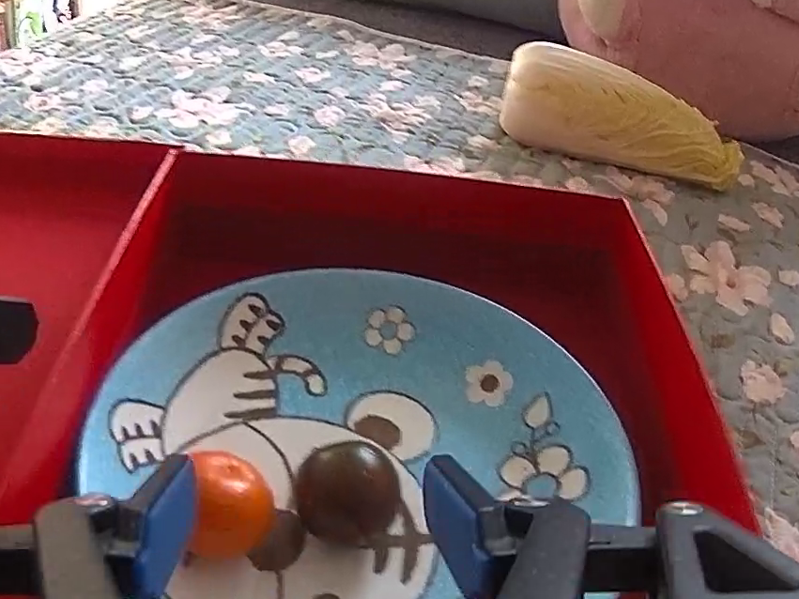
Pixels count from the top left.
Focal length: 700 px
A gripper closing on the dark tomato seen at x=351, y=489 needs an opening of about 4cm.
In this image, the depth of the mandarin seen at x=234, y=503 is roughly 22cm.
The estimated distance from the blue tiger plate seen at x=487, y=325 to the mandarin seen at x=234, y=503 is 15cm.
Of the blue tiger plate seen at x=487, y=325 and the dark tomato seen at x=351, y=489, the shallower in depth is the dark tomato.
